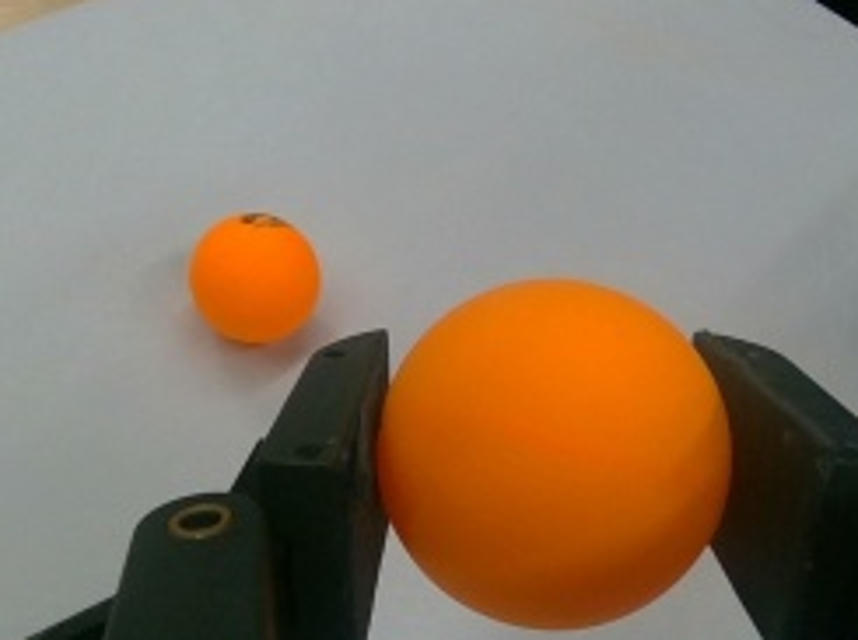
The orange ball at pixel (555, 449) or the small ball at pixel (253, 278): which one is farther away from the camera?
small ball
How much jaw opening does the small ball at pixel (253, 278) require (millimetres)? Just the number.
38
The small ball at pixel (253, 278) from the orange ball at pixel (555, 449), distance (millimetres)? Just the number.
166
